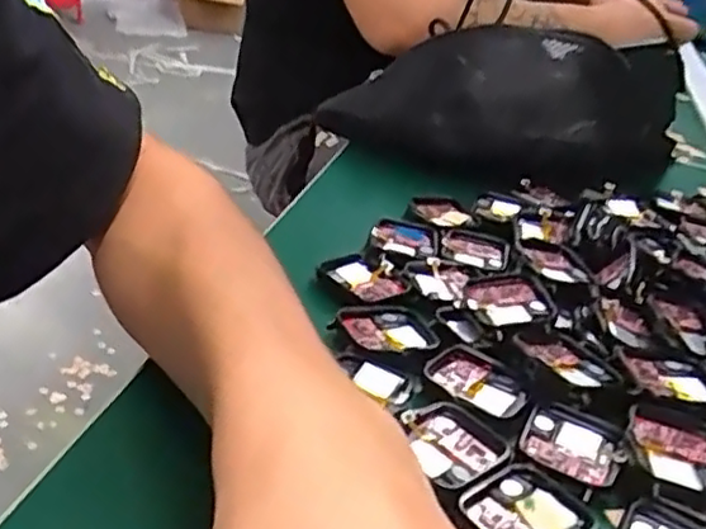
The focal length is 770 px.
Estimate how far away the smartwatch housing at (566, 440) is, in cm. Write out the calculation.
Endpoints: (527, 419), (624, 462)
True size ≈ 4.2 cm
Apparent size = √((624 - 527)² + (462 - 419)²) = 106 px
Depth = focal length · true size / apparent size = 770 · 4.2 / 106 = 30.5 cm
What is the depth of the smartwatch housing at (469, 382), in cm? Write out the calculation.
Endpoints: (432, 359), (525, 405)
True size ≈ 4.5 cm
Apparent size = √((525 - 432)² + (405 - 359)²) = 104 px
Depth = focal length · true size / apparent size = 770 · 4.5 / 104 = 33.3 cm
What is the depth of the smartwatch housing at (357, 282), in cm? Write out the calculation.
Endpoints: (318, 280), (407, 280)
True size ≈ 4.6 cm
Apparent size = 407 - 318 = 89 px
Depth = focal length · true size / apparent size = 770 · 4.6 / 89 = 39.8 cm
